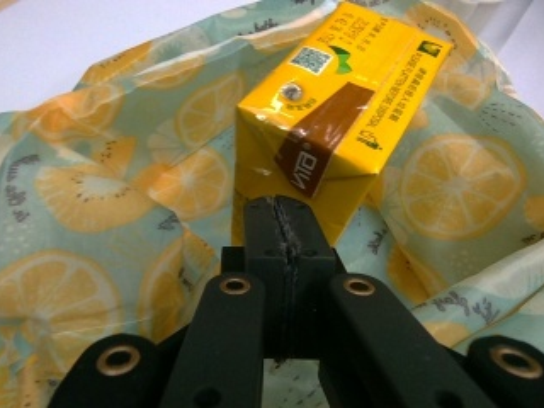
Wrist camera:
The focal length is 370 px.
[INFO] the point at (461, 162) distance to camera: 0.167 m
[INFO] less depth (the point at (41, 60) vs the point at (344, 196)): The point at (344, 196)
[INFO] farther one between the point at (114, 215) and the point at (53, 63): The point at (53, 63)
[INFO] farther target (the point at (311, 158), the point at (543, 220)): The point at (543, 220)
